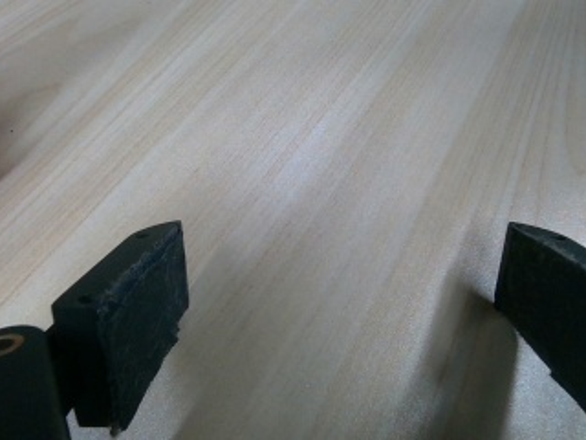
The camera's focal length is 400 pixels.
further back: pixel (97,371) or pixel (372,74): pixel (372,74)
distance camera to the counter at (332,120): 0.14 metres
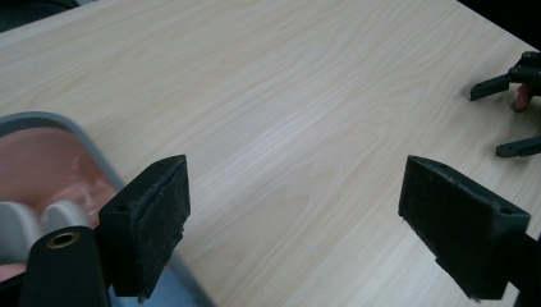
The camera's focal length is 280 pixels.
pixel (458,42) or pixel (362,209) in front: pixel (362,209)
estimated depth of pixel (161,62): 0.32 metres
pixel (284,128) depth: 0.30 metres
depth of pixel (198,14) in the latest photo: 0.37 metres
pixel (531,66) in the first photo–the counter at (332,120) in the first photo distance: 0.08 metres
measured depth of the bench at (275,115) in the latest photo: 0.31 metres
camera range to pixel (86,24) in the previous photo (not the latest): 0.16 metres
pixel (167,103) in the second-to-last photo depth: 0.14 metres
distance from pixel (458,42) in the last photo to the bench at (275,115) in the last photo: 0.33 metres
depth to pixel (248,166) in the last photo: 0.28 metres
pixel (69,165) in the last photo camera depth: 0.23 metres
